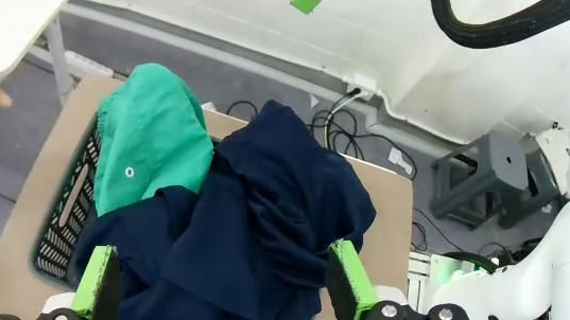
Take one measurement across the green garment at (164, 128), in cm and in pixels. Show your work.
True size ≈ 11.4 cm
Opposite edges: (100, 145), (204, 119)
Apparent size = sqrt((204 - 100)^2 + (145 - 119)^2) = 107 px
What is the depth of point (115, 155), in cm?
34.5
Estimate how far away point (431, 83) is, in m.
1.57
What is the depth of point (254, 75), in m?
1.85
